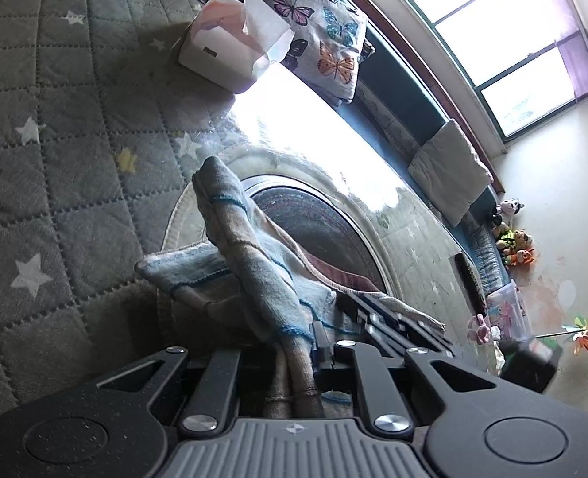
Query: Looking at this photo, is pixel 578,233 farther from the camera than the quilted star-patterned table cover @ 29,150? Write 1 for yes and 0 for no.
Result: 1
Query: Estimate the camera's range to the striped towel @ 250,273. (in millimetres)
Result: 113 mm
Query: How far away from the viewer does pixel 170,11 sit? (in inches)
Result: 12.7 in
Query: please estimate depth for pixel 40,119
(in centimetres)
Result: 16.4 cm
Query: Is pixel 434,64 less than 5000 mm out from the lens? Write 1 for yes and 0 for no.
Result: 1
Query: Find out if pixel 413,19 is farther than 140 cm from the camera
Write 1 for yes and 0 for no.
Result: 1
